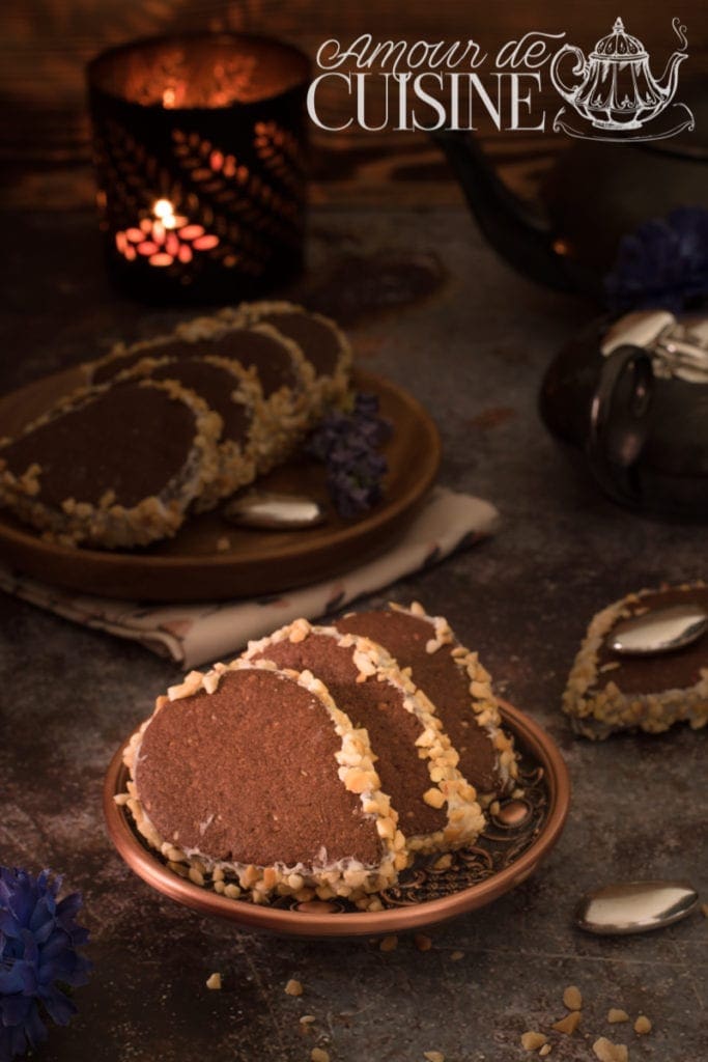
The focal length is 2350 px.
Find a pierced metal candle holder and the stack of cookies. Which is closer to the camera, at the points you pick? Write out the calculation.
Pierced metal candle holder: pixel (201, 164), depth: about 80.2 cm
Stack of cookies: pixel (323, 758), depth: about 51.7 cm
Compare the depths: 51.7 < 80.2
Answer: stack of cookies
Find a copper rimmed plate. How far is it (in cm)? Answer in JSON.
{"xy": [418, 884], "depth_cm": 52.0}
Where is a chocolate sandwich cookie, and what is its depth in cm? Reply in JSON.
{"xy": [262, 788], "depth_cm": 51.8}
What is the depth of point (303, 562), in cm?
65.6
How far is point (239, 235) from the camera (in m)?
0.828
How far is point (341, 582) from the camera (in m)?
0.671
